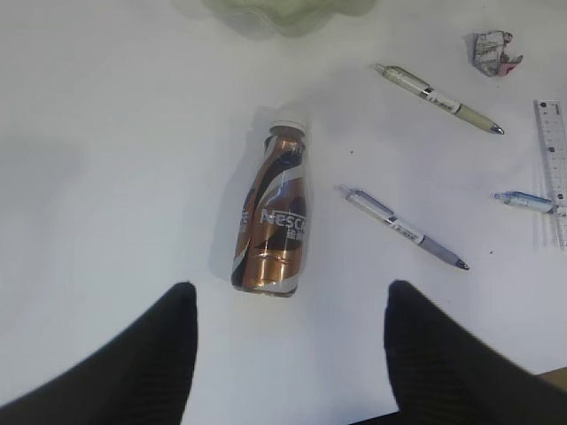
Can you tell how far the brown Nescafe coffee bottle seen at column 273, row 215 is from the camera in cm? Answer in JSON.
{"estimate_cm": 35.8}

From where this photo was taken, how far away is point column 135, row 220 in cm? Answer in JSON.
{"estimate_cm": 39.8}

what is distance between point column 326, row 276 and the brown Nescafe coffee bottle seen at column 273, row 215
Report lengths in cm. Answer in JSON.
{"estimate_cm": 9.6}

depth of point column 71, row 205
Report lengths in cm. Answer in JSON.
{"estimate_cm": 39.2}

